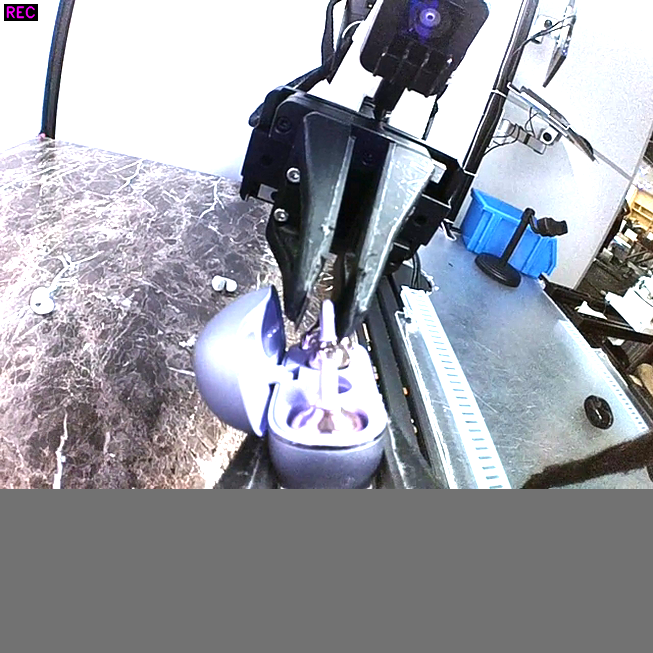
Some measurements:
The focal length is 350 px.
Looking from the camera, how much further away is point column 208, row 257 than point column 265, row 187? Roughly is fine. 25cm.
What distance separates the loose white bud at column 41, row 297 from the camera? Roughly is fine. 25cm.
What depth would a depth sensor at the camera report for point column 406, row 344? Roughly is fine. 39cm.
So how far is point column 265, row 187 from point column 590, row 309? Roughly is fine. 80cm.
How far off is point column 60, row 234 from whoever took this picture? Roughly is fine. 36cm.
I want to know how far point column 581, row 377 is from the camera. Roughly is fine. 41cm.
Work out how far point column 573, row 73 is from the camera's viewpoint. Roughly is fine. 75cm.
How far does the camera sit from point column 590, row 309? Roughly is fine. 62cm.
